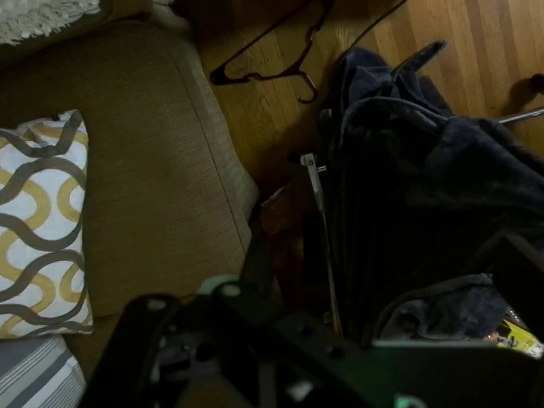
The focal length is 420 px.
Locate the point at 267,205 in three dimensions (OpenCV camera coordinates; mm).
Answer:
(-11, 6, 1260)

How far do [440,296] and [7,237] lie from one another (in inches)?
29.00

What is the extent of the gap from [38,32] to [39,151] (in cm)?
20.1

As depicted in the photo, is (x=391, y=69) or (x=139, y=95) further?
(x=391, y=69)

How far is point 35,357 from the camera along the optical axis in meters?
0.965

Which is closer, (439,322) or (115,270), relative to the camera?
(439,322)

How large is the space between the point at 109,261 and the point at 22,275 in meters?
0.155

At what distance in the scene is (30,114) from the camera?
0.815 metres

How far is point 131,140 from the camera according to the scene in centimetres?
81.1

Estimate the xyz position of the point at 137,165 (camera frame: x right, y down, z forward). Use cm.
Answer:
(-25.7, -7.5, 82.5)

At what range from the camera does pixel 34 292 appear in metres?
0.827

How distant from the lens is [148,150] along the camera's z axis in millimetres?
817

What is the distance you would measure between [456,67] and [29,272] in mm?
1165

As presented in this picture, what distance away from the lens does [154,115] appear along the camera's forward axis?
0.801 m

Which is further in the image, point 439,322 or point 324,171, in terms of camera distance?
point 324,171

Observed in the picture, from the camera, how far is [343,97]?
3.594ft

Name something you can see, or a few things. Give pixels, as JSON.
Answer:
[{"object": "black hanger", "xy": [293, 71]}]

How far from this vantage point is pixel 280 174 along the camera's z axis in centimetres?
131.0
